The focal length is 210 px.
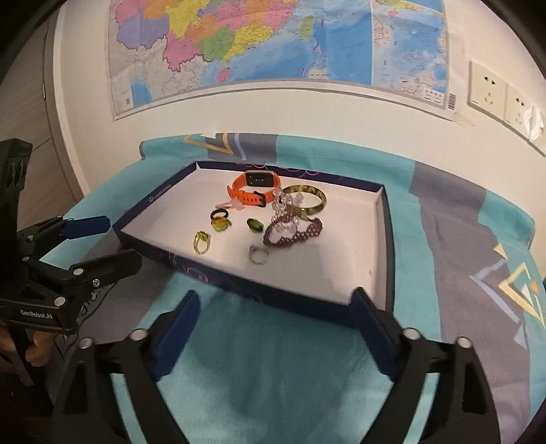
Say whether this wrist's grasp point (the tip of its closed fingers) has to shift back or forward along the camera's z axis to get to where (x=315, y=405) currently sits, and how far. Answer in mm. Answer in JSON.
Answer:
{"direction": "back", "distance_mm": 28}

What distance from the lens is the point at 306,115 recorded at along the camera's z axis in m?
0.327

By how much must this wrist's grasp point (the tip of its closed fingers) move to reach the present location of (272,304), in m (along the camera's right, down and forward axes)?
(-0.002, 0.016, 0.026)

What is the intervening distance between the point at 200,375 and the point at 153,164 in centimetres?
49.0

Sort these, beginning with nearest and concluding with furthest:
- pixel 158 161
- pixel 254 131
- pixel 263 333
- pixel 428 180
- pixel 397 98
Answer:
pixel 263 333 → pixel 397 98 → pixel 428 180 → pixel 254 131 → pixel 158 161

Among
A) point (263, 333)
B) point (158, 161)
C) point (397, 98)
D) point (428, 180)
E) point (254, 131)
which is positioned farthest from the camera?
point (158, 161)

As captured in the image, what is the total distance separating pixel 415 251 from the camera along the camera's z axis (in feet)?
0.637

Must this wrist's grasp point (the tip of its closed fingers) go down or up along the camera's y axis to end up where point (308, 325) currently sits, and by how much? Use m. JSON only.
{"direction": "down", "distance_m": 0.032}

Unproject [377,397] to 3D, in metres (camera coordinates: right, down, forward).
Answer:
(0.070, 0.110, 0.098)

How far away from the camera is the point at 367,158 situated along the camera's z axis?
0.315 m

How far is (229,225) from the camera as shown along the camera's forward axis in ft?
0.779

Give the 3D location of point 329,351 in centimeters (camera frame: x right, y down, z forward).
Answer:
(4.0, 8.3, 13.1)

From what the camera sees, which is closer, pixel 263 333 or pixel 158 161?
pixel 263 333

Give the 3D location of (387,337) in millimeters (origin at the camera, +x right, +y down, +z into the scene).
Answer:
(44, 39, 65)

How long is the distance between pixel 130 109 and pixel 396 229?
752 millimetres

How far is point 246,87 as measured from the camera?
12.86 inches

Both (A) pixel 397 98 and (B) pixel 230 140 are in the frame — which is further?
(B) pixel 230 140

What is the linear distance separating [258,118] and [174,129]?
0.249 metres

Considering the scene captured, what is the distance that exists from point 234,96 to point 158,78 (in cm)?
24.8

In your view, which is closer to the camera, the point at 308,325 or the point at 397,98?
the point at 308,325

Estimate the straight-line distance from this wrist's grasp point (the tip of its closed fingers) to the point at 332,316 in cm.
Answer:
4.7

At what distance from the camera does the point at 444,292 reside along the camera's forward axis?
150mm

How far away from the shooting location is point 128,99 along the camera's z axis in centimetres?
42.7

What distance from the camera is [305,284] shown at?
17.5 cm

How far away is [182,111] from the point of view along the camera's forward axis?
40.6 cm

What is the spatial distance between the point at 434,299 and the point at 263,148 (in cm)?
36.8

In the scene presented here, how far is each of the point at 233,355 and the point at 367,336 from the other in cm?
9.7
